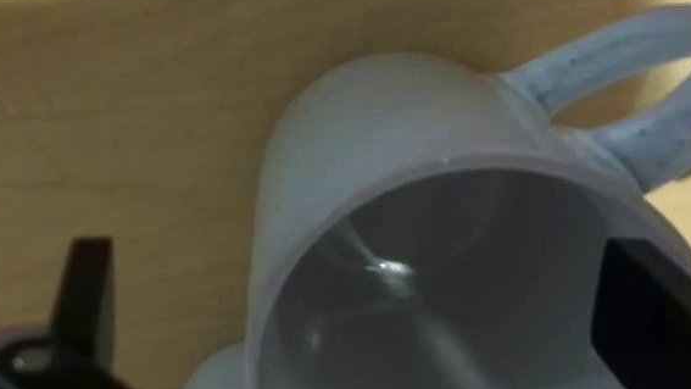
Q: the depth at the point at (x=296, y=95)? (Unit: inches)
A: 11.4 inches
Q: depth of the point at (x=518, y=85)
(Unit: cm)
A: 24.1 centimeters
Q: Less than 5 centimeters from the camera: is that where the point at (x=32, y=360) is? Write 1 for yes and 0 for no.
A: 0
